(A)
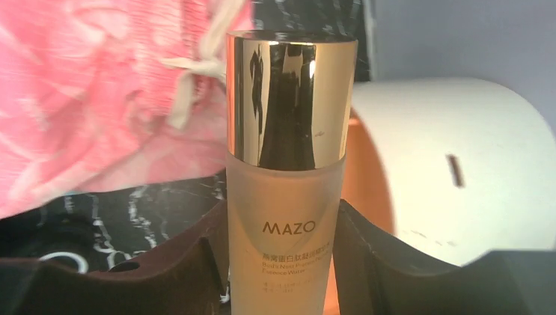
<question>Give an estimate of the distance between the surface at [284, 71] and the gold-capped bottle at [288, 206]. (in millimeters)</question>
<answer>44 millimetres</answer>
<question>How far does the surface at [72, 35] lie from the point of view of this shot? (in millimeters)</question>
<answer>236 millimetres</answer>
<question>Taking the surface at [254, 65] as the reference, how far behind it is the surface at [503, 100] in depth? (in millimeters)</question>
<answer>172 millimetres</answer>
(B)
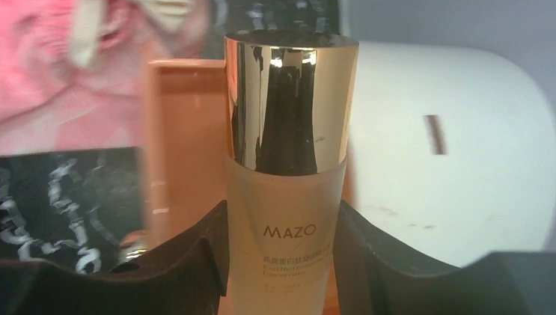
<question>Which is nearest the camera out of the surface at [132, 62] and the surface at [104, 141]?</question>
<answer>the surface at [132, 62]</answer>
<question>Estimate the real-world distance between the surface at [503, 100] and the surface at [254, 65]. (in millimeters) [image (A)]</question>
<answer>262 millimetres</answer>
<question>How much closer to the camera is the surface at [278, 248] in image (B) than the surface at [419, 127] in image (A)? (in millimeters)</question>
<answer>110 millimetres</answer>
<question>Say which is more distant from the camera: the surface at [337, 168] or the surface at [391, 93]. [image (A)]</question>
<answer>the surface at [391, 93]</answer>
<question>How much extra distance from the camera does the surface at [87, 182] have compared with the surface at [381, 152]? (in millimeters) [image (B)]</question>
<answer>183 millimetres</answer>
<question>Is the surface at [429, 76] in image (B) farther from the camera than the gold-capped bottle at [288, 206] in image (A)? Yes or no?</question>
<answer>yes</answer>
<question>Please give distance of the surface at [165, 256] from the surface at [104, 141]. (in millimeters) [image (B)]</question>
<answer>204 millimetres</answer>
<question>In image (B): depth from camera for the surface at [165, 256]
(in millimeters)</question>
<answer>82 millimetres</answer>
